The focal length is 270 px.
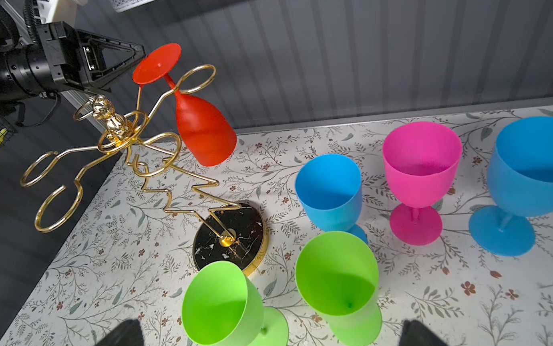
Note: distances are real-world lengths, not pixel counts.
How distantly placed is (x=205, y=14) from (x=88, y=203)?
0.652m

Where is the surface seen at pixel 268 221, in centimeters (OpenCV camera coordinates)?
(-1.8, 9.2, 53.5)

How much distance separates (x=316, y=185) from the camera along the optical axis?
386 millimetres

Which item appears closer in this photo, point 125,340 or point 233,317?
point 125,340

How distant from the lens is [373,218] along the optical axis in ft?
1.536

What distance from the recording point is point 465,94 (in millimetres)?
554

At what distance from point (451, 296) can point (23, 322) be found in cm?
84.9

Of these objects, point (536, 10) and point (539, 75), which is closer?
point (536, 10)

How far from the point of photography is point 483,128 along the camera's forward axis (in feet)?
1.648

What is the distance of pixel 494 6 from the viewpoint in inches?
17.16

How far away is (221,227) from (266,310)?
17.7cm

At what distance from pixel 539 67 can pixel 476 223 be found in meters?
0.305

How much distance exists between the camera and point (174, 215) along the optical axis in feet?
2.065

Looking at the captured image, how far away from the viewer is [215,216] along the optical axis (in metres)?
0.553

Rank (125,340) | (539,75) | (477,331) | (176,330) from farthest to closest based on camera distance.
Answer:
(539,75)
(176,330)
(477,331)
(125,340)

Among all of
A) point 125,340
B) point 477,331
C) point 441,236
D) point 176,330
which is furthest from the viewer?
point 176,330

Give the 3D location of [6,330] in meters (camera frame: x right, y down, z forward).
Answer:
(-0.660, 0.361, 0.630)

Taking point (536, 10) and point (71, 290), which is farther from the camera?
point (71, 290)

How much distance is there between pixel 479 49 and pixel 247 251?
1.745ft

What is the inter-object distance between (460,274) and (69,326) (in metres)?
0.722

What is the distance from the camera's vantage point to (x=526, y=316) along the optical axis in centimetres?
32.9

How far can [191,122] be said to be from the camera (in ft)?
1.422

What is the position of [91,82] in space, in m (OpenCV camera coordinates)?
(-0.243, -0.110, 0.352)
